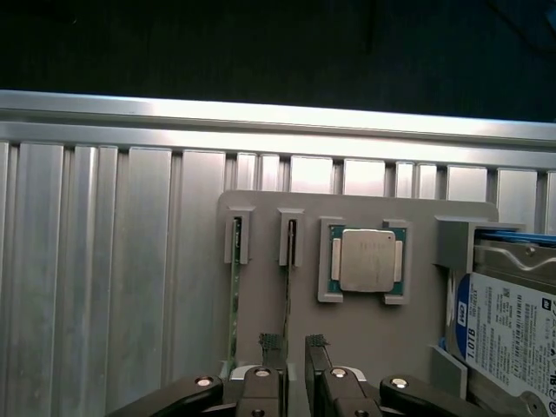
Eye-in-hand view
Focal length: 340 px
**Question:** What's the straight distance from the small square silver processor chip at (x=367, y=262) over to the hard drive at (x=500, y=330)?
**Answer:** Approximately 84mm.

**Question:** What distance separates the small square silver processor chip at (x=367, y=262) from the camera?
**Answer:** Approximately 235mm.

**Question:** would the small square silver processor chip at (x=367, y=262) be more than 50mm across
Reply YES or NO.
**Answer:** NO.

